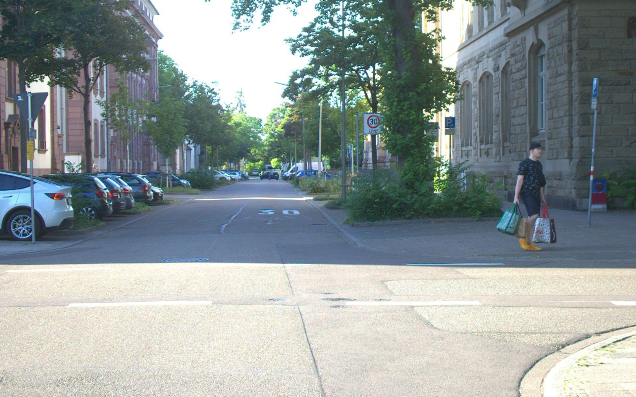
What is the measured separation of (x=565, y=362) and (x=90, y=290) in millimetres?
6815

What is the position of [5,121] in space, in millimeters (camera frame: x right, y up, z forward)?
(-13059, 3070, 47813)

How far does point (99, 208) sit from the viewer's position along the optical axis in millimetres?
32691

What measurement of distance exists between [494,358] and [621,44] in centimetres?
2374

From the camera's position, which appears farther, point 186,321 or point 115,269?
point 115,269

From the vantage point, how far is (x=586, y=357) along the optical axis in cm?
968

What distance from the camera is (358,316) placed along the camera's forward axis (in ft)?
38.6

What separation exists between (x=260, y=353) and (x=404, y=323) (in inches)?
87.3

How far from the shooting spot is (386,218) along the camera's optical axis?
29685 millimetres

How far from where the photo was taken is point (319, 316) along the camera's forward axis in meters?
11.7

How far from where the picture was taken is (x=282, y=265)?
17.6 meters

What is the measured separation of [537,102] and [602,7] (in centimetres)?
623

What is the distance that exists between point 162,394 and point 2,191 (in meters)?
18.9

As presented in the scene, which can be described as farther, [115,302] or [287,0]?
[287,0]

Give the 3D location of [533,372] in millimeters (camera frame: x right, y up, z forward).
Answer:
(1694, -1373, 8830)

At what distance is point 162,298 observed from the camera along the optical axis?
13052 mm

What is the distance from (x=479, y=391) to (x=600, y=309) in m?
4.85

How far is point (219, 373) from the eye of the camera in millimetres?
8481

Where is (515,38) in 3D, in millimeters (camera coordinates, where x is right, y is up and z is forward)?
(7681, 5964, 43655)

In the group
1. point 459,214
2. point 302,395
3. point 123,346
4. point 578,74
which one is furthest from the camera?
point 578,74

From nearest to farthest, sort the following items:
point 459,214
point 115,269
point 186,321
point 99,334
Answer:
point 99,334 < point 186,321 < point 115,269 < point 459,214

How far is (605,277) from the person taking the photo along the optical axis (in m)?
15.5

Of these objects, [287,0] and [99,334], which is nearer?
[99,334]
